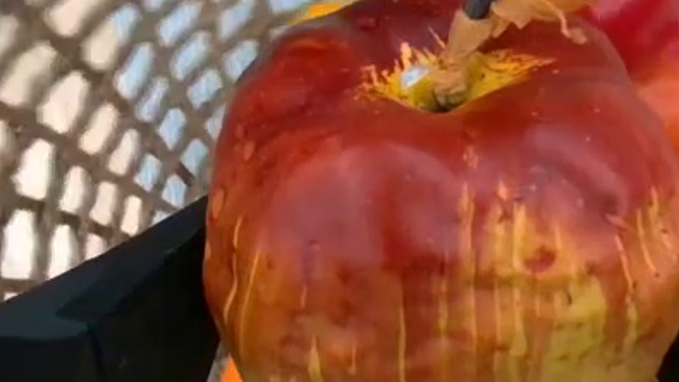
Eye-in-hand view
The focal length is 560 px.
| camera depth of the red-and-yellow apple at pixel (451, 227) | 6.2 centimeters |
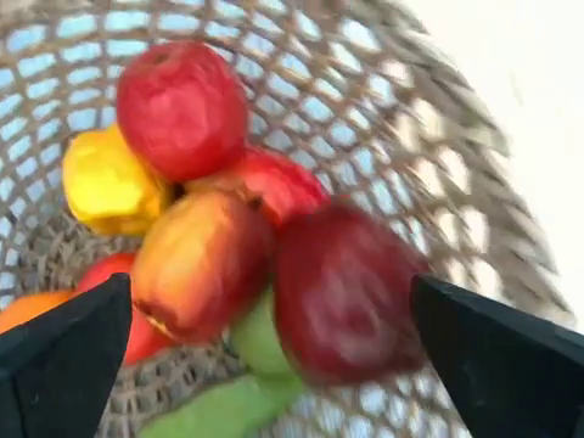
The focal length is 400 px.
| camera depth of the yellow fruit at pixel (104, 183) | 25.3 centimeters |
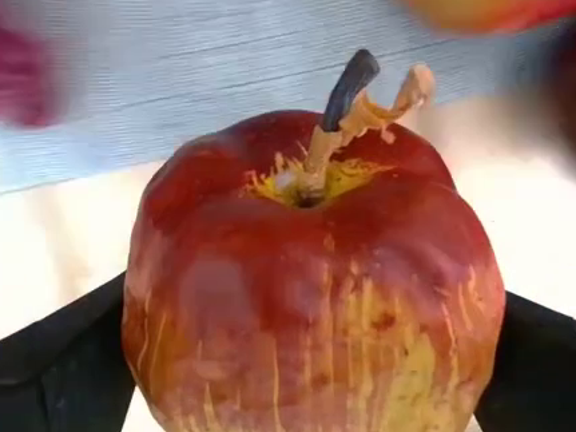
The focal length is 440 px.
| camera depth of the red-and-yellow apple | 6.3 centimeters |
